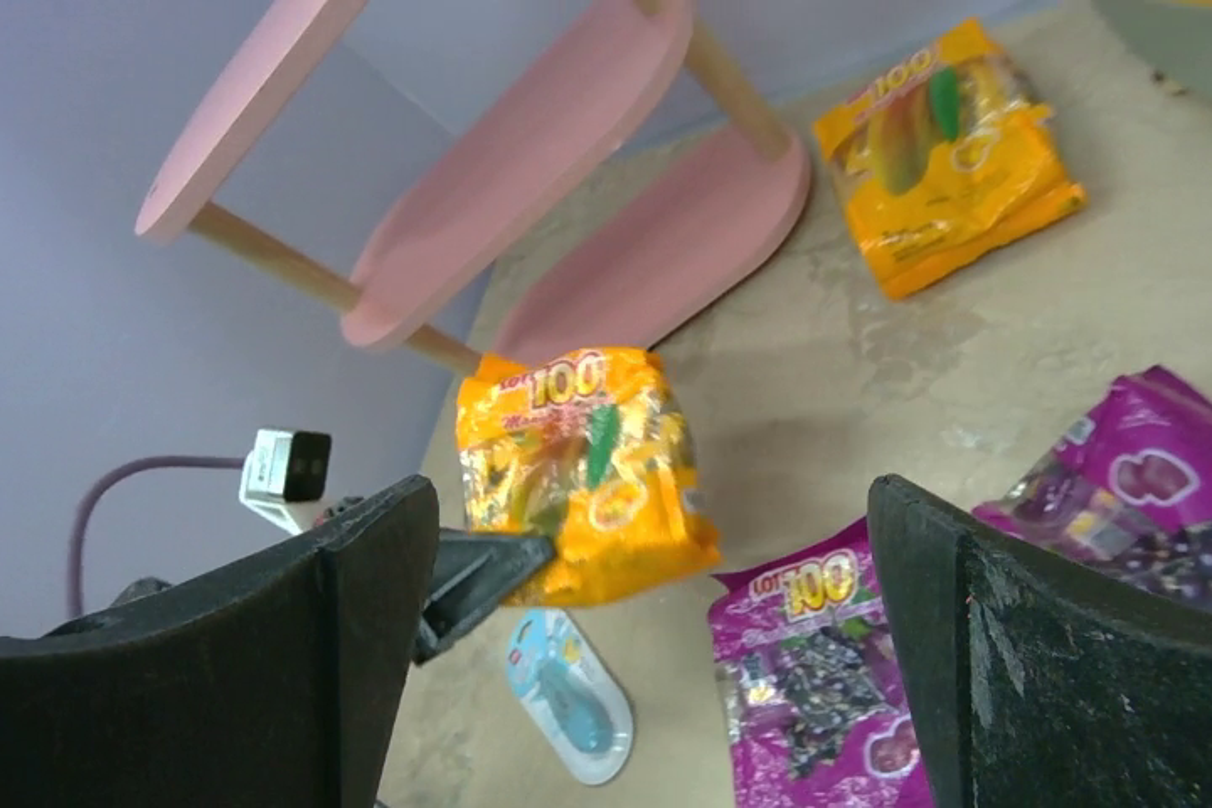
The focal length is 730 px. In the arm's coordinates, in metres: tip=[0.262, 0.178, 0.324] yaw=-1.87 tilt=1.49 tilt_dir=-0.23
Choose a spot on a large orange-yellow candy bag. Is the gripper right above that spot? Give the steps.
Large orange-yellow candy bag: pixel (574, 438)
Spot straight below the gripper: (1063, 716)
Gap right in the image ≈ -0.184 m
Gap up in the image ≈ 0.153 m
Image right, in the arm's axes = (cos(yaw), sin(yaw)) = (cos(-1.87), sin(-1.87)) = (-0.295, -0.956)
Image up, in the arm's axes = (-sin(yaw), cos(yaw)) = (0.956, -0.295)
Move = gap right × image right + gap up × image up = -0.184 × (-0.295, -0.956) + 0.153 × (0.956, -0.295) = (0.201, 0.131) m
New position = tip + move = (0.262, 0.178) + (0.201, 0.131) = (0.463, 0.309) m
Length of the move = √(0.201² + 0.131²) = 0.240 m
Lined up (within 0.02 m)? 0.240 ≥ 0.02, so no
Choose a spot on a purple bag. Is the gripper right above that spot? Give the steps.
Purple bag: pixel (1164, 495)
Spot straight below the gripper: (1063, 716)
Gap right in the image ≈ 0.077 m
Gap up in the image ≈ 0.063 m
Image right, in the arm's axes = (cos(yaw), sin(yaw)) = (cos(-1.87), sin(-1.87)) = (-0.295, -0.956)
Image up, in the arm's axes = (-sin(yaw), cos(yaw)) = (0.956, -0.295)
Move = gap right × image right + gap up × image up = 0.077 × (-0.295, -0.956) + 0.063 × (0.956, -0.295) = (0.038, -0.092) m
New position = tip + move = (0.262, 0.178) + (0.038, -0.092) = (0.300, 0.086) m
Length of the move = √(0.038² + (-0.092)²) = 0.100 m
Lined up (within 0.02 m)? 0.100 ≥ 0.02, so no
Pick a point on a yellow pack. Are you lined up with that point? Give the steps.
Yellow pack: pixel (936, 143)
Spot straight below the gripper: (1063, 716)
Gap right in the image ≈ 0.035 m (measured parallel to the ground, though from here the point appears left of the landing spot)
Gap up in the image ≈ 0.333 m
Image right, in the arm's axes = (cos(yaw), sin(yaw)) = (cos(-1.87), sin(-1.87)) = (-0.295, -0.956)
Image up, in the arm's axes = (-sin(yaw), cos(yaw)) = (0.956, -0.295)
Move = gap right × image right + gap up × image up = 0.035 × (-0.295, -0.956) + 0.333 × (0.956, -0.295) = (0.308, -0.132) m
New position = tip + move = (0.262, 0.178) + (0.308, -0.132) = (0.570, 0.046) m
Length of the move = √(0.308² + (-0.132)²) = 0.335 m
Lined up (within 0.02 m)? 0.335 ≥ 0.02, so no
